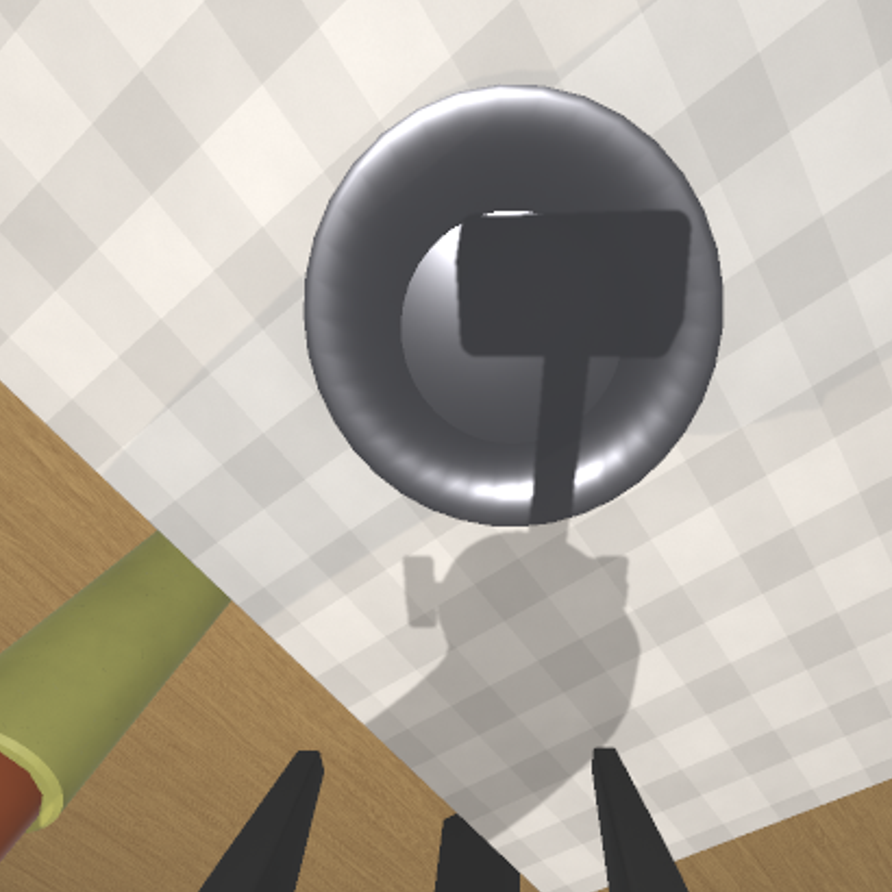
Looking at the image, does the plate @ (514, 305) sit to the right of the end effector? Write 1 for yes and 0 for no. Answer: 1
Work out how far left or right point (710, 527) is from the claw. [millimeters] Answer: 106 mm right
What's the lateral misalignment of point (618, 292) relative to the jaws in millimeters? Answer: 55 mm right
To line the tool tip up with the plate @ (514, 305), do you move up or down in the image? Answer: up
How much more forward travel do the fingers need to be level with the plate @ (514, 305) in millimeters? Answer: about 130 mm
